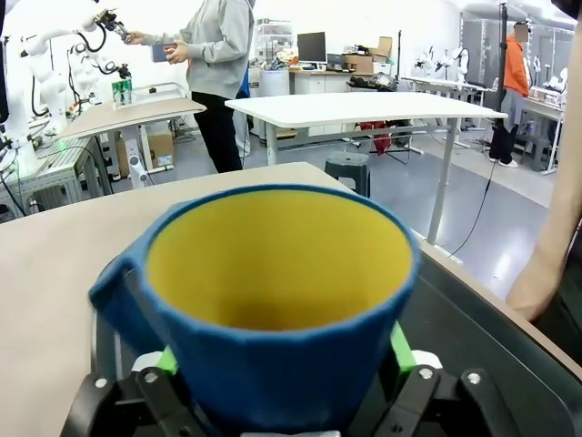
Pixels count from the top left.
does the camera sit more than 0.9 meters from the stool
Yep
